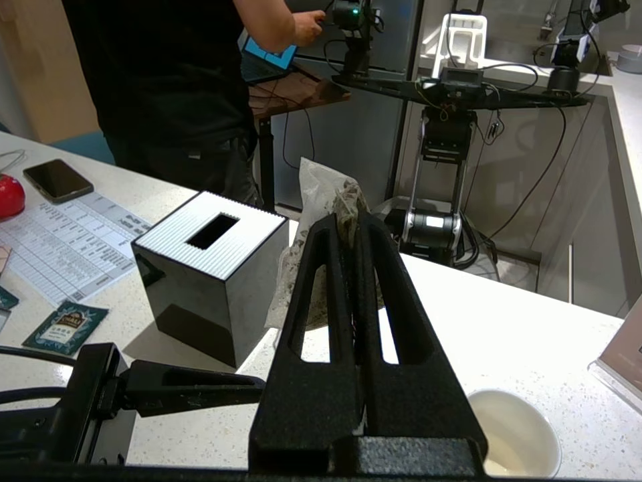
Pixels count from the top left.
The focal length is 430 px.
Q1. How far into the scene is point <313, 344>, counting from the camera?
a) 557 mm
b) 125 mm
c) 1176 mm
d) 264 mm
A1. a

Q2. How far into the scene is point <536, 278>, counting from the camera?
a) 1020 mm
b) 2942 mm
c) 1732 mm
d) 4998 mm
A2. c

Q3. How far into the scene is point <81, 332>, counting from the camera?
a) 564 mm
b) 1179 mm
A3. a

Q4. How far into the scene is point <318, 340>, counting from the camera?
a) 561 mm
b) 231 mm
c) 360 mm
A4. a

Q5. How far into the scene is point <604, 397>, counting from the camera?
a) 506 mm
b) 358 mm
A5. a

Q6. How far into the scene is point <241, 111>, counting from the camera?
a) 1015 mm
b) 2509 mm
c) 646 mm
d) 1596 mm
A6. a

